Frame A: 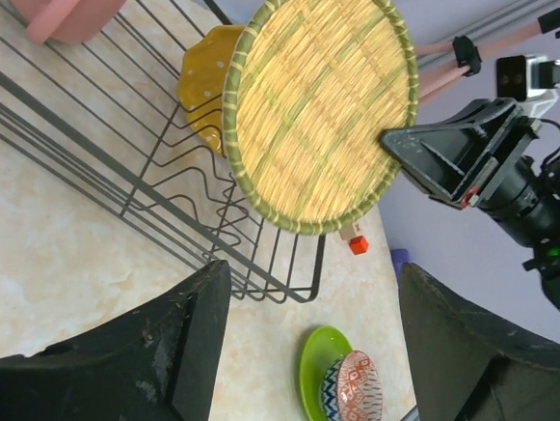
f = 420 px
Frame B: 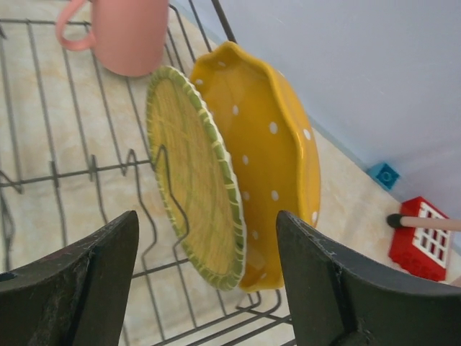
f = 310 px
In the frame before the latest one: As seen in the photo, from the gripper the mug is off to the left.
